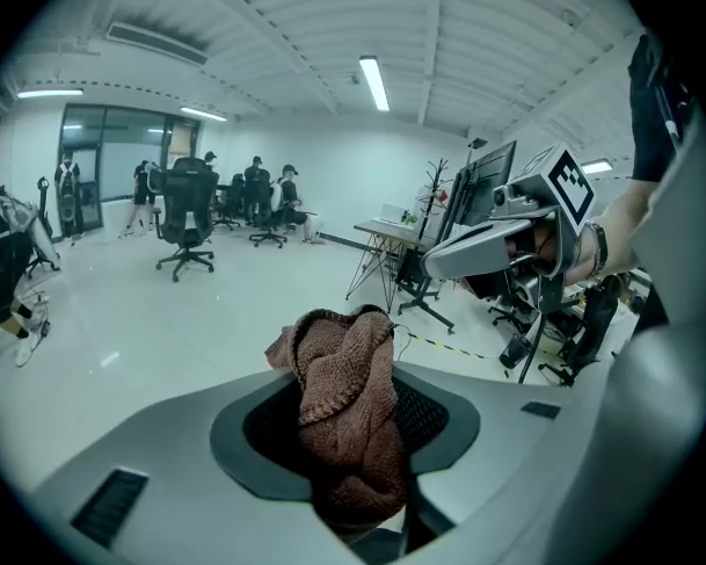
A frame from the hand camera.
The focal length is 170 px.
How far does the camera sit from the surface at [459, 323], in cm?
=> Approximately 185.8 cm
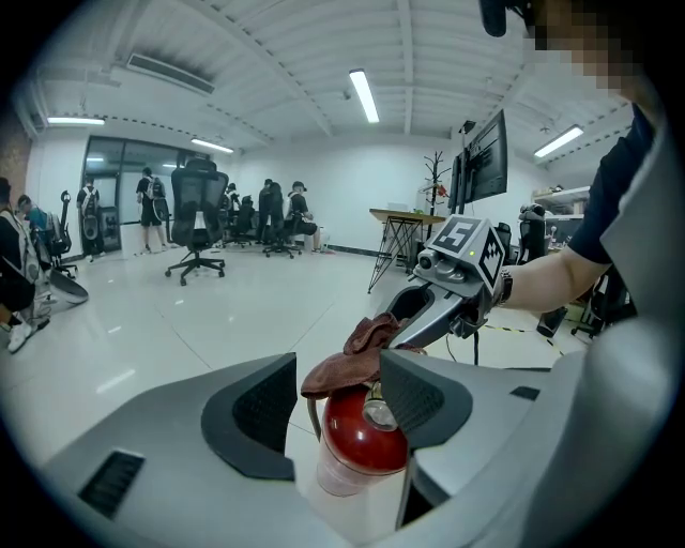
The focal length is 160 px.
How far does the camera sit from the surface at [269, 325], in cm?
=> Approximately 85.8 cm
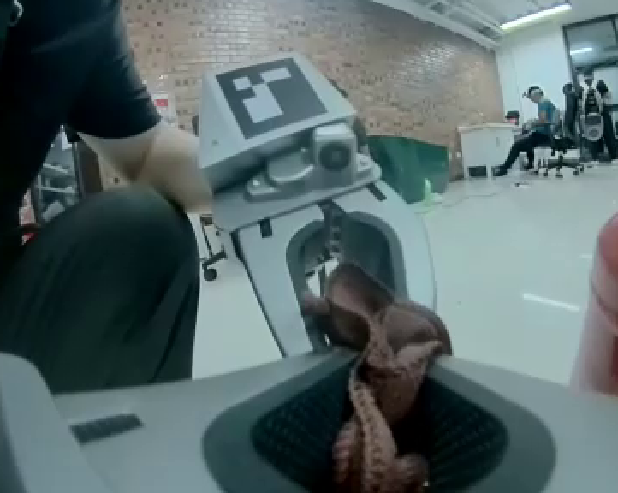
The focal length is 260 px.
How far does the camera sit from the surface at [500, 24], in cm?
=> Approximately 250.9 cm
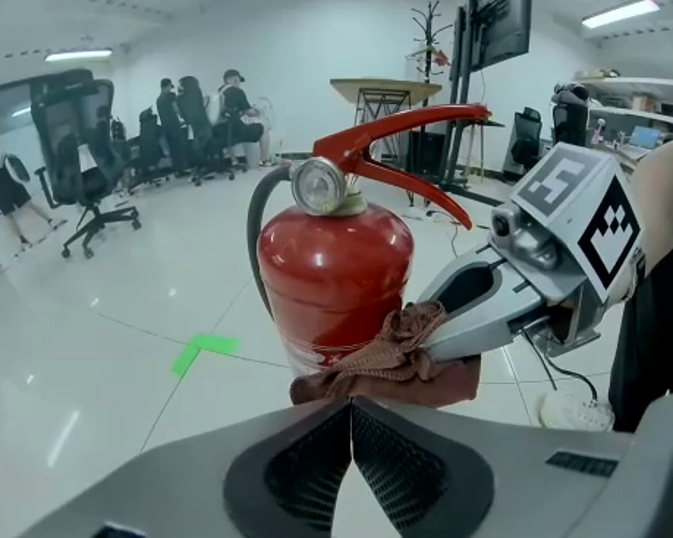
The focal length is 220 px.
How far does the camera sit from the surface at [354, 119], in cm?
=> Approximately 288.1 cm
